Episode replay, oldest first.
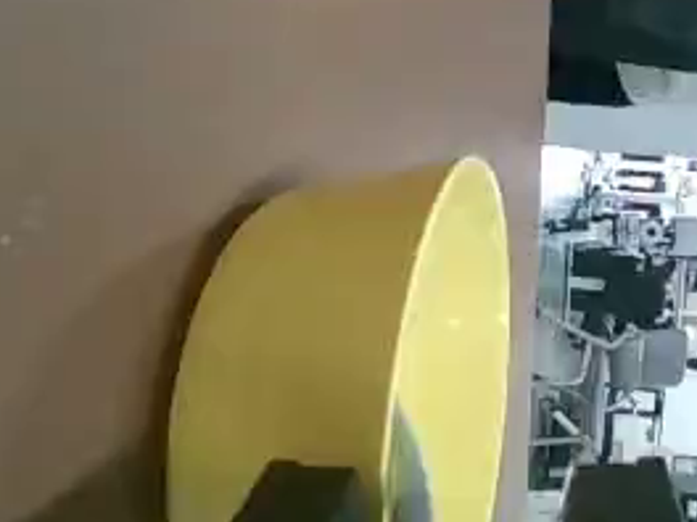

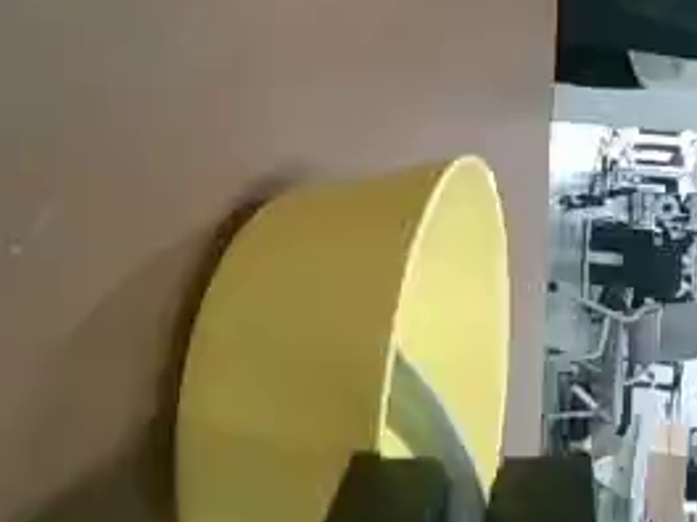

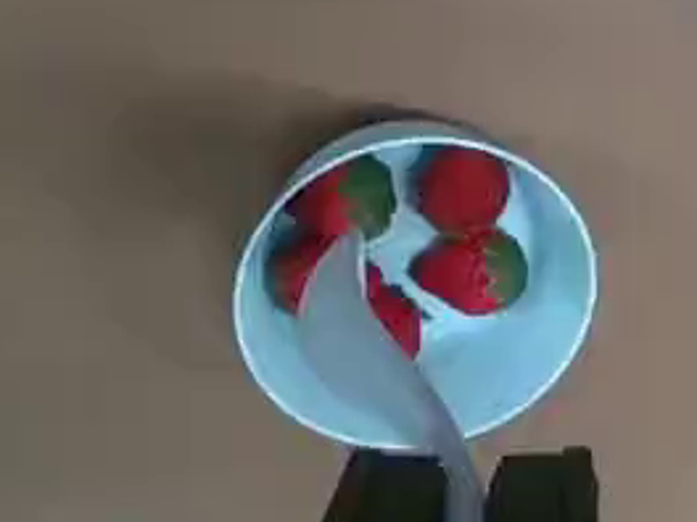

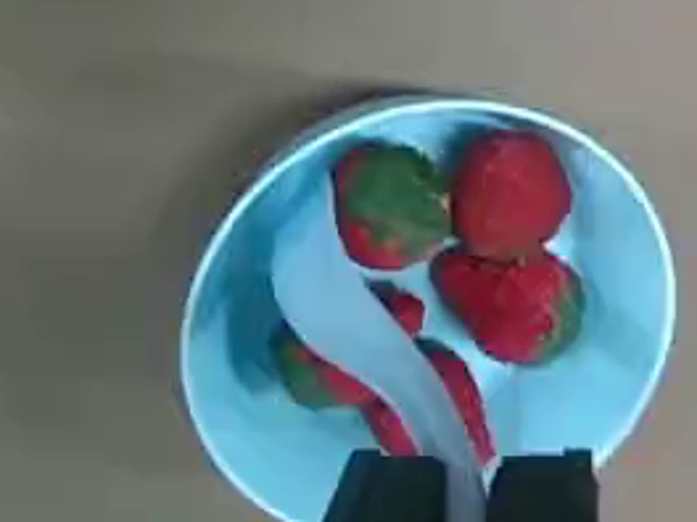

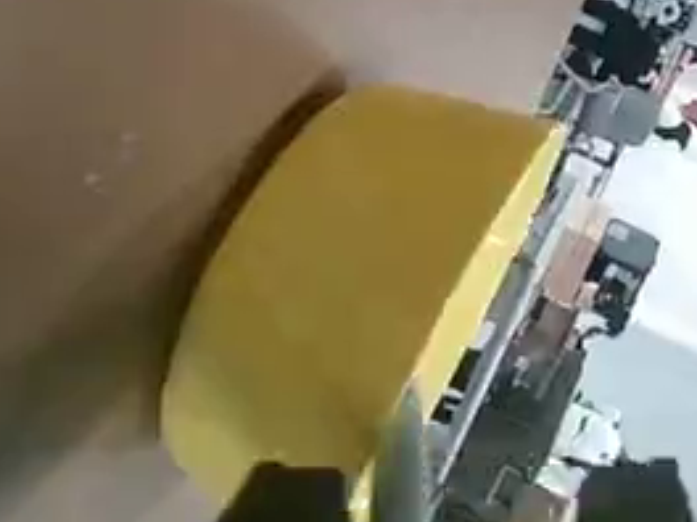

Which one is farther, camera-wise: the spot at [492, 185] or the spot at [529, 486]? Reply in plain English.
Between the spot at [492, 185] and the spot at [529, 486], the greater distance from the camera belongs to the spot at [529, 486].
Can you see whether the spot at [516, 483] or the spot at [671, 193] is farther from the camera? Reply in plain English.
Between the spot at [671, 193] and the spot at [516, 483], the one that lies farther from the camera is the spot at [671, 193].
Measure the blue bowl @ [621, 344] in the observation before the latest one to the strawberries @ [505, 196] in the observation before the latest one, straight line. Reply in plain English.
The distance from the blue bowl @ [621, 344] in the observation before the latest one to the strawberries @ [505, 196] in the observation before the latest one is 54 millimetres.
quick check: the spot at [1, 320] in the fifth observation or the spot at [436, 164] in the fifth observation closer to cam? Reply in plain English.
Between the spot at [1, 320] in the fifth observation and the spot at [436, 164] in the fifth observation, the one more in the foreground is the spot at [1, 320] in the fifth observation.
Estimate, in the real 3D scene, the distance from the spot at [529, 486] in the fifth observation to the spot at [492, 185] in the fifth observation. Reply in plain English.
The distance separating the spot at [529, 486] in the fifth observation and the spot at [492, 185] in the fifth observation is roughly 2949 millimetres.
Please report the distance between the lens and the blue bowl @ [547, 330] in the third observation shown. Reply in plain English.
From where the picture was taken, the blue bowl @ [547, 330] in the third observation shown is about 363 millimetres away.
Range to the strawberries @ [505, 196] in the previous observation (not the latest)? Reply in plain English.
The scene depth at the strawberries @ [505, 196] in the previous observation (not the latest) is 246 millimetres.
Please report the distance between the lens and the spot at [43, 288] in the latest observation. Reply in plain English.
The distance from the camera to the spot at [43, 288] in the latest observation is 154 millimetres.
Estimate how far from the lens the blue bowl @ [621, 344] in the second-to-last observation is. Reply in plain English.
The blue bowl @ [621, 344] in the second-to-last observation has a depth from the camera of 265 millimetres.
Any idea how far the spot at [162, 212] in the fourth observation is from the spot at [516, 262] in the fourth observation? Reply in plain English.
The direct distance between the spot at [162, 212] in the fourth observation and the spot at [516, 262] in the fourth observation works out to 91 millimetres.
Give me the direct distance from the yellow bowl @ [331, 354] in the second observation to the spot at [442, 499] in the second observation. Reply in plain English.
The distance from the yellow bowl @ [331, 354] in the second observation to the spot at [442, 499] in the second observation is 55 millimetres.
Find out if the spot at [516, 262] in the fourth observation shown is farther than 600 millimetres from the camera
No
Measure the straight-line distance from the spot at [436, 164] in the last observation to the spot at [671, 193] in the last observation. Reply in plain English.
Taking depth into account, the spot at [436, 164] in the last observation and the spot at [671, 193] in the last observation are 6398 millimetres apart.
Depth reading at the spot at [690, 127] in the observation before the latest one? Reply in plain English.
The camera is separated from the spot at [690, 127] in the observation before the latest one by 285 millimetres.
